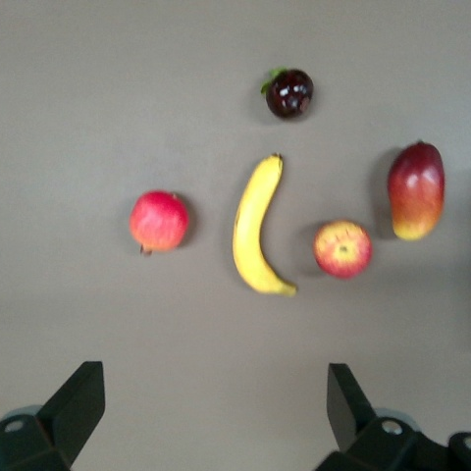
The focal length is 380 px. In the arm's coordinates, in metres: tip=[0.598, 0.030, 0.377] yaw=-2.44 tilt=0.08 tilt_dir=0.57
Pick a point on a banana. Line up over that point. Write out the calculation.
Banana: pixel (257, 274)
Where the gripper would land: (252, 266)
Gap right in the image ≈ 0.006 m
Gap up in the image ≈ -0.012 m
Image right, in the arm's axes = (cos(yaw), sin(yaw)) = (cos(-2.44), sin(-2.44)) = (-0.764, -0.645)
Image up, in the arm's axes = (-sin(yaw), cos(yaw)) = (0.645, -0.764)
Move = gap right × image right + gap up × image up = 0.006 × (-0.764, -0.645) + (-0.012) × (0.645, -0.764) = (-0.012, 0.005) m
Target = tip + move = (0.598, 0.030) + (-0.012, 0.005) = (0.586, 0.035) m
Length of the move = √((-0.012)² + 0.005²) = 0.013 m
Lined up before moving (within 0.02 m)? 0.013 < 0.02, so yes
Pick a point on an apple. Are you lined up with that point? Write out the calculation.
Apple: pixel (341, 242)
Where the gripper would land: (252, 266)
Gap right in the image ≈ 0.111 m
Gap up in the image ≈ 0.032 m
Image right, in the arm's axes = (cos(yaw), sin(yaw)) = (cos(-2.44), sin(-2.44)) = (-0.764, -0.645)
Image up, in the arm's axes = (-sin(yaw), cos(yaw)) = (0.645, -0.764)
Move = gap right × image right + gap up × image up = 0.111 × (-0.764, -0.645) + 0.032 × (0.645, -0.764) = (-0.064, -0.096) m
Target = tip + move = (0.598, 0.030) + (-0.064, -0.096) = (0.534, -0.066) m
Length of the move = √((-0.064)² + (-0.096)²) = 0.115 m
Lined up (within 0.02 m)? 0.115 ≥ 0.02, so no
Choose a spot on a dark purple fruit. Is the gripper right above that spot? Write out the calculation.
Dark purple fruit: pixel (287, 92)
Where the gripper would land: (252, 266)
Gap right in the image ≈ 0.048 m
Gap up in the image ≈ 0.217 m
Image right, in the arm's axes = (cos(yaw), sin(yaw)) = (cos(-2.44), sin(-2.44)) = (-0.764, -0.645)
Image up, in the arm's axes = (-sin(yaw), cos(yaw)) = (0.645, -0.764)
Move = gap right × image right + gap up × image up = 0.048 × (-0.764, -0.645) + 0.217 × (0.645, -0.764) = (0.103, -0.197) m
Target = tip + move = (0.598, 0.030) + (0.103, -0.197) = (0.701, -0.167) m
Length of the move = √(0.103² + (-0.197)²) = 0.222 m
Lined up (within 0.02 m)? 0.222 ≥ 0.02, so no
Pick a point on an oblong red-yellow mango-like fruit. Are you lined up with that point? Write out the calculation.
Oblong red-yellow mango-like fruit: pixel (416, 181)
Where the gripper would land: (252, 266)
Gap right in the image ≈ 0.200 m
Gap up in the image ≈ 0.105 m
Image right, in the arm's axes = (cos(yaw), sin(yaw)) = (cos(-2.44), sin(-2.44)) = (-0.764, -0.645)
Image up, in the arm's axes = (-sin(yaw), cos(yaw)) = (0.645, -0.764)
Move = gap right × image right + gap up × image up = 0.200 × (-0.764, -0.645) + 0.105 × (0.645, -0.764) = (-0.085, -0.209) m
Target = tip + move = (0.598, 0.030) + (-0.085, -0.209) = (0.513, -0.179) m
Length of the move = √((-0.085)² + (-0.209)²) = 0.226 m
Lined up (within 0.02 m)? 0.226 ≥ 0.02, so no
